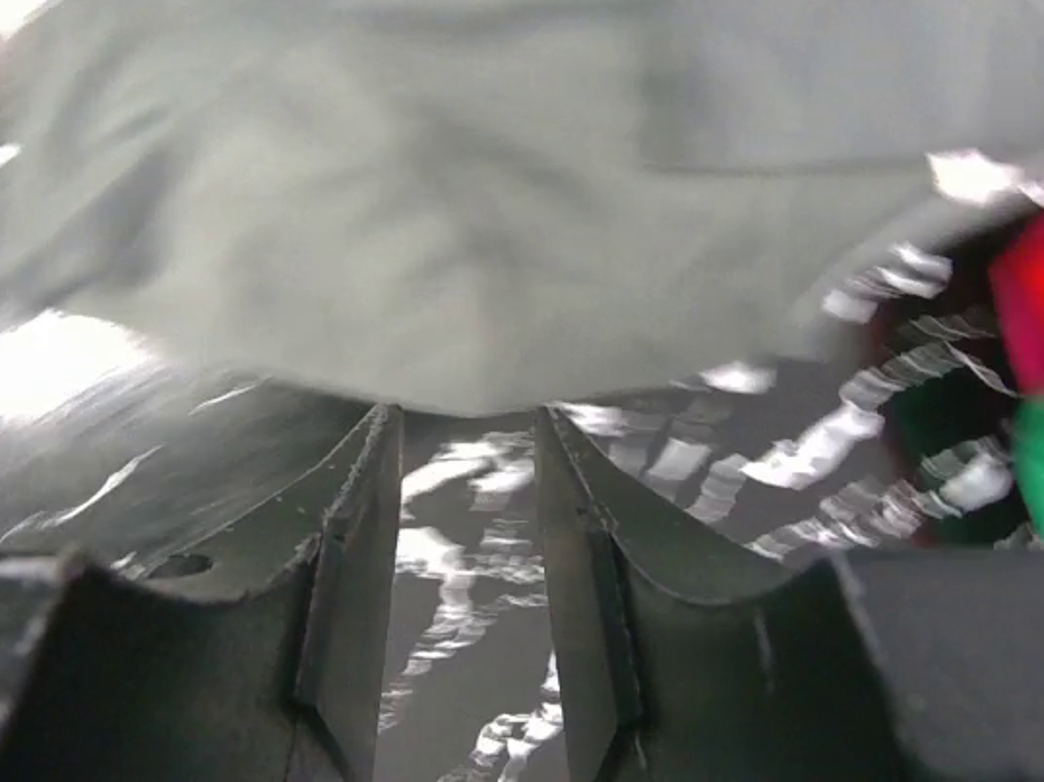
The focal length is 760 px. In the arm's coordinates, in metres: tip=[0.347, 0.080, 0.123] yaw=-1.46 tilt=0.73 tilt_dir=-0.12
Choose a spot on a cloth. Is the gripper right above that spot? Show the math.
Cloth: at (430, 144)
Going straight down, the gripper lands at: (401, 330)
Gap right in the picture ≈ 0.011 m
Gap up in the picture ≈ 0.062 m
Picture right, in the arm's axes = (cos(yaw), sin(yaw)) = (cos(-1.46), sin(-1.46)) = (0.111, -0.994)
Picture up, in the arm's axes = (-sin(yaw), cos(yaw)) = (0.994, 0.111)
Move = gap right · picture right + gap up · picture up = 0.011 · (0.111, -0.994) + 0.062 · (0.994, 0.111) = (0.063, -0.004) m
Target = tip + move = (0.347, 0.080) + (0.063, -0.004) = (0.410, 0.076) m
Length of the move = √(0.063² + (-0.004)²) = 0.063 m
Lined up (within 0.02 m)? 0.063 ≥ 0.02, so no
